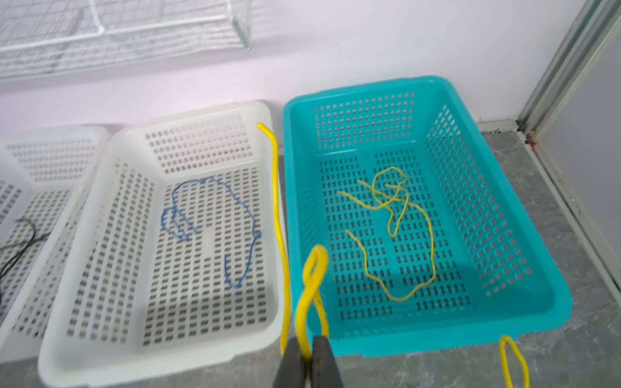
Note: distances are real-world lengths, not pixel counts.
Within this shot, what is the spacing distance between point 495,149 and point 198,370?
551 millimetres

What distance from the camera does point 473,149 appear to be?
1.268 feet

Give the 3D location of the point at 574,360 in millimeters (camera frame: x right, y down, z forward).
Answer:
(298, 177, 337)

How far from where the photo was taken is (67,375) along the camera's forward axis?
0.28 metres

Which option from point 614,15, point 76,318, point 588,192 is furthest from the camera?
point 588,192

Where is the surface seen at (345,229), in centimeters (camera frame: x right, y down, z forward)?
(5.4, 5.0, 44.5)

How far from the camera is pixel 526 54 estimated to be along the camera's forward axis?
1.506 feet

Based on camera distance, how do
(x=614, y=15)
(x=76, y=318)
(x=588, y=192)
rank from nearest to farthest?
(x=76, y=318) → (x=614, y=15) → (x=588, y=192)

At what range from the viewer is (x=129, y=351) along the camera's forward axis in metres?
0.38

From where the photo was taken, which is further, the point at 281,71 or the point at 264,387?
the point at 281,71

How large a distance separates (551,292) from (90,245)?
1.707 feet

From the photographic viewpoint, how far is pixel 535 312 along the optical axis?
279 mm

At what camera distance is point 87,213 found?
0.38m

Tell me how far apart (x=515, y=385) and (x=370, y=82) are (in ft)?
1.38

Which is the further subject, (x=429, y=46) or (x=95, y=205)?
(x=429, y=46)

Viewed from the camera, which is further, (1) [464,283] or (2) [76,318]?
(1) [464,283]

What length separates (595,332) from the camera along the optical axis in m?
0.35

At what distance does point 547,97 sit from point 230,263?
1.874 ft

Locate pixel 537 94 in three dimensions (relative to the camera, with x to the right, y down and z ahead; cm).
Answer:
(38.9, -16.0, 50.4)

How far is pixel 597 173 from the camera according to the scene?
43.7cm

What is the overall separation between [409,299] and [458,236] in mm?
113

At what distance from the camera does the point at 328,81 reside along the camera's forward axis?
0.47 m

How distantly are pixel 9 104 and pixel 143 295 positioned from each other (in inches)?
15.32
